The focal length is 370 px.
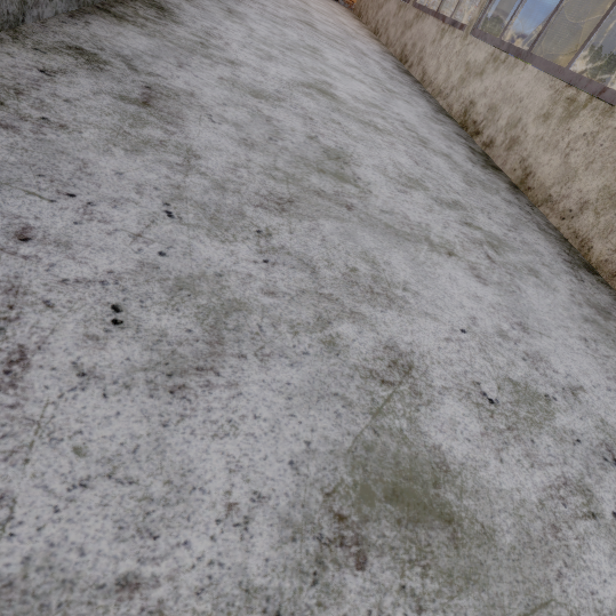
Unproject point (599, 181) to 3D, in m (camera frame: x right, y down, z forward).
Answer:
(2.07, -0.90, 2.47)

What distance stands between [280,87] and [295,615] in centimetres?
283

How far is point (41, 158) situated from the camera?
3.64ft

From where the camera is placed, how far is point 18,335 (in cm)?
73

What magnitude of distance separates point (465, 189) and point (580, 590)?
2.34m

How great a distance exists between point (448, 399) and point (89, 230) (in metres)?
1.07

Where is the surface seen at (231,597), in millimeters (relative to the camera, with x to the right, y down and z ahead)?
(-114, 437, 569)

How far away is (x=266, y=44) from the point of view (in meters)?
3.37

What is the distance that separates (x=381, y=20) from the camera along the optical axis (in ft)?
28.1

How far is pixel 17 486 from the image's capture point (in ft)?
1.89

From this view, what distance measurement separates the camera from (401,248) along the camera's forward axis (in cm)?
155

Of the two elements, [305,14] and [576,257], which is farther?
[305,14]

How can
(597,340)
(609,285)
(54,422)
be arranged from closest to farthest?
(54,422), (597,340), (609,285)

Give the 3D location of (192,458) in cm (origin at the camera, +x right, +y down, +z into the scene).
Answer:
(-21, 27, 69)

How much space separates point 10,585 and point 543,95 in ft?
14.1

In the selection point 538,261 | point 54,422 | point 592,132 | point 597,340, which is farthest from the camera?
point 592,132

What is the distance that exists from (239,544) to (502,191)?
3121 millimetres

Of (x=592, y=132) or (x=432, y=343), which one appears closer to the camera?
(x=432, y=343)

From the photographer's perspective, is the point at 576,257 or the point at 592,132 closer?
the point at 576,257

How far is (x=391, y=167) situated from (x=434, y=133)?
5.30 ft

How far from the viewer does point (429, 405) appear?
981 mm

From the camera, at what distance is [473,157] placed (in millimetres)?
3363

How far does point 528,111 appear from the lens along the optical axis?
3272 millimetres
